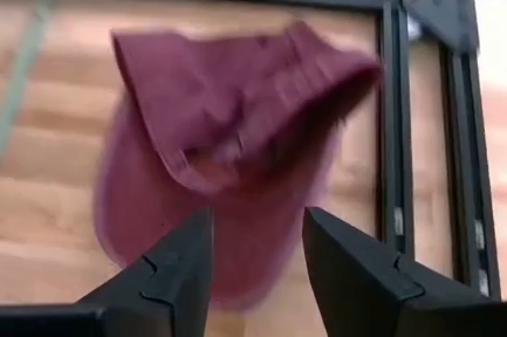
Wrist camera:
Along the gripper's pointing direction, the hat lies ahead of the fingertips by 6.7 inches.
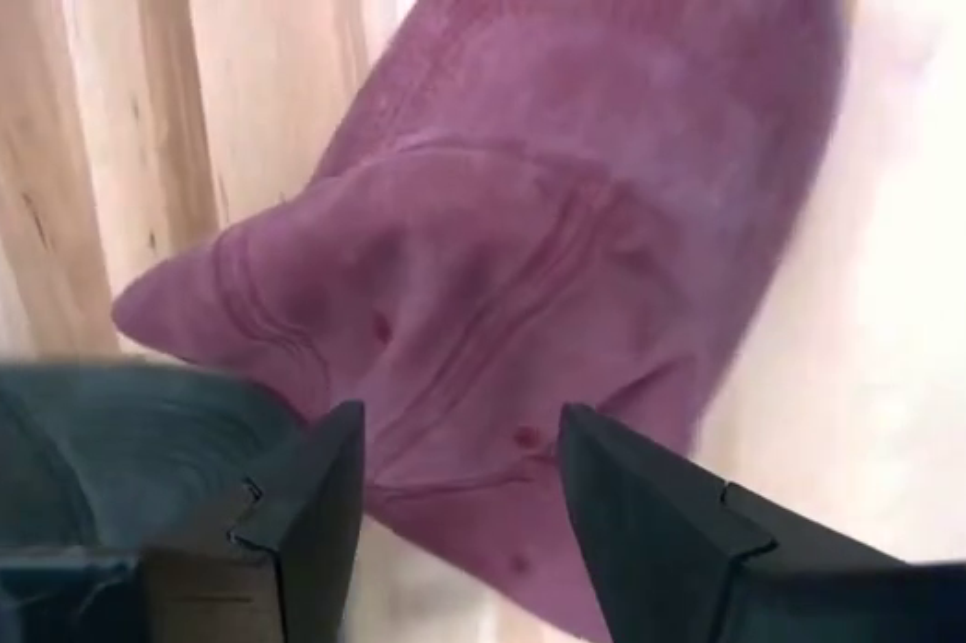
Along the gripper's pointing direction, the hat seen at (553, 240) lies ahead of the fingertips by 2.0 inches.
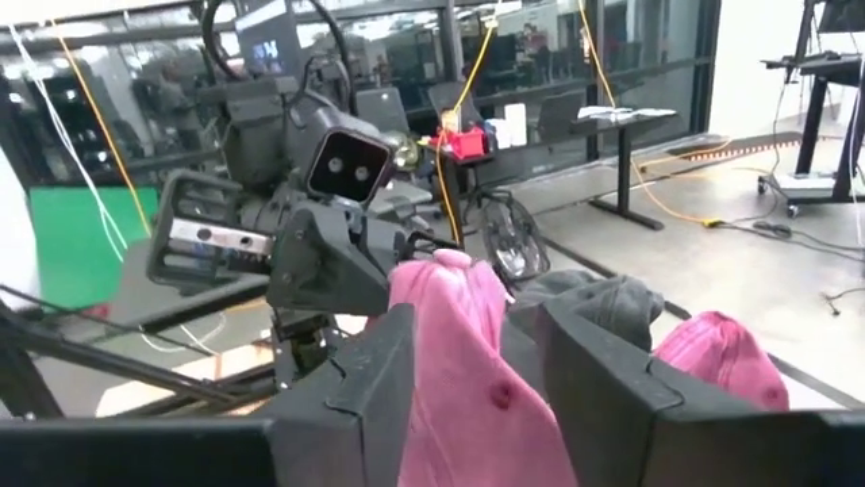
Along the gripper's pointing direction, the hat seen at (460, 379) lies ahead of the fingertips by 0.9 inches.
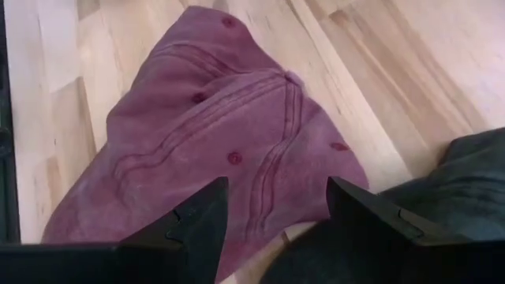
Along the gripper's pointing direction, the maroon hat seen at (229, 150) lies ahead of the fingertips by 2.0 inches.
